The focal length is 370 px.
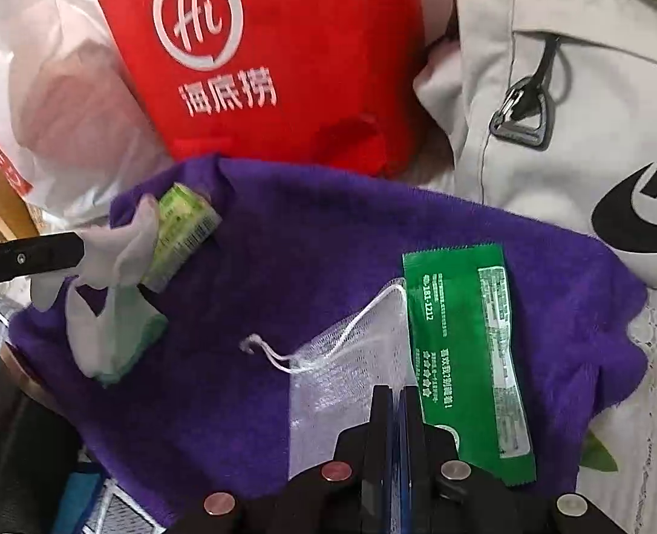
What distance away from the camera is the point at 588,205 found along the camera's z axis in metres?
0.15

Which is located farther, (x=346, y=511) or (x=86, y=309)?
(x=86, y=309)

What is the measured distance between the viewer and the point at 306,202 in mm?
252

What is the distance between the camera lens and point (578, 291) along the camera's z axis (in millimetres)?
144

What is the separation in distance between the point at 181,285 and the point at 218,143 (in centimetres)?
12.2

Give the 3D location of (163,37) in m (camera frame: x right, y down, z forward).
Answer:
(-0.132, -0.172, 0.222)

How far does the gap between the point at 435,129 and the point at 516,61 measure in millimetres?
124

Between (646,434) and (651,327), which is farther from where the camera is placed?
(651,327)

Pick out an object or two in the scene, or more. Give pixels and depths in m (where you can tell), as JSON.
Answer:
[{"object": "mesh pouch", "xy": [339, 374]}, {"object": "purple towel", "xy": [297, 253], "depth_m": 0.239}, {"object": "green sachet", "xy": [466, 350], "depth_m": 0.159}]

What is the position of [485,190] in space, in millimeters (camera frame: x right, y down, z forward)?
(86, -45, 193)

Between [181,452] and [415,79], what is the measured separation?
0.26m

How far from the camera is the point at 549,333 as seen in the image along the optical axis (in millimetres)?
146

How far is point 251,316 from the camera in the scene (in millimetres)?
215

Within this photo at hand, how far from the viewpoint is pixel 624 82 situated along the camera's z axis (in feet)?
0.39

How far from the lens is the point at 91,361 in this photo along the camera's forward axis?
7.51 inches

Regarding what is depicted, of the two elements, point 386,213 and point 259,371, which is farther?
point 386,213

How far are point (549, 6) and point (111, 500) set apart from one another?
1.177ft

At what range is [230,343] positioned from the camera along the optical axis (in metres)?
0.20
